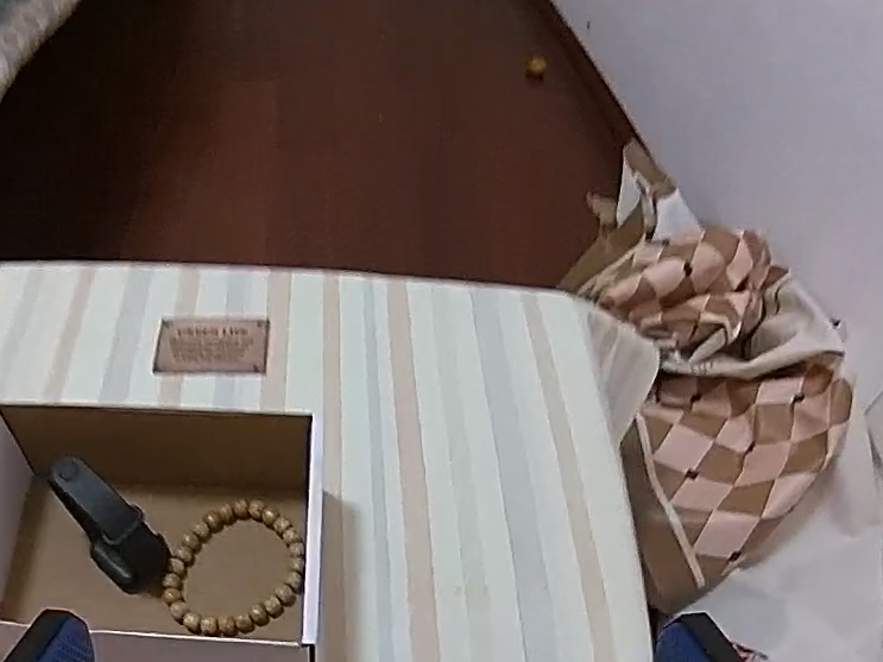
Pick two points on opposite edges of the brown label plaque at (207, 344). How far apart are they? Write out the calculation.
Physical size ≈ 7.7 cm
Opposite edges: (156, 344), (269, 346)
Size in the image = √((269 - 156)² + (346 - 344)²) = 113 px
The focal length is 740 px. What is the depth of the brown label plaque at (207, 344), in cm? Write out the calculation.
Depth = focal length · physical size / size in the image = 740 · 7.7 / 113 = 50.4 cm
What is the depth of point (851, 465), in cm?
71.9
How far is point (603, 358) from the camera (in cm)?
54.6
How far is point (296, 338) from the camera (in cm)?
48.4
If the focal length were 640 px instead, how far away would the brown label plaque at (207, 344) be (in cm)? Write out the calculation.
Depth = focal length · physical size / size in the image = 640 · 7.7 / 113 = 43.6 cm
